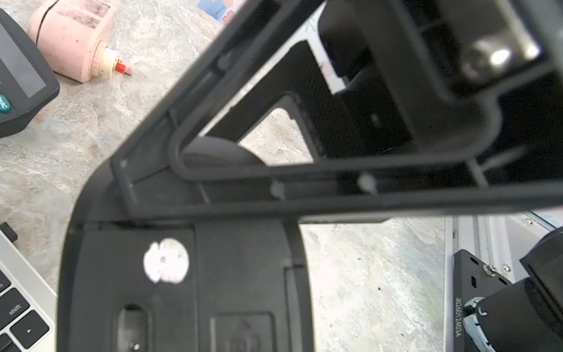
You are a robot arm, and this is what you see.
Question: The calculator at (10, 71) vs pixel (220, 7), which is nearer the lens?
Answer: The calculator at (10, 71)

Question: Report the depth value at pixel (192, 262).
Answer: Approximately 7 cm

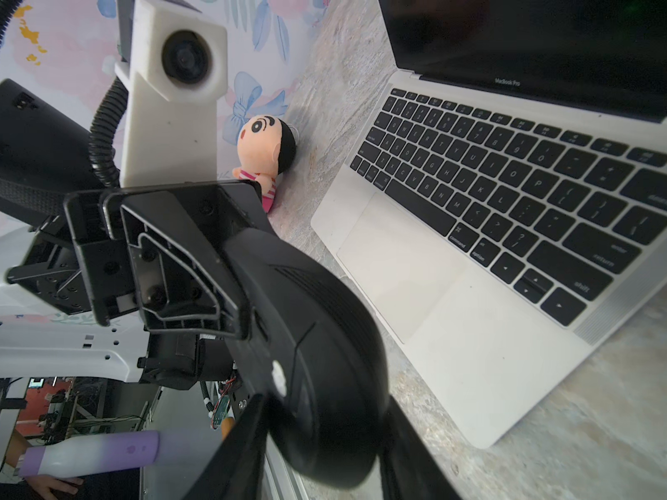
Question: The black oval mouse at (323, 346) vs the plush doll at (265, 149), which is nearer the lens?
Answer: The black oval mouse

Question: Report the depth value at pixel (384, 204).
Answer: Approximately 31 cm

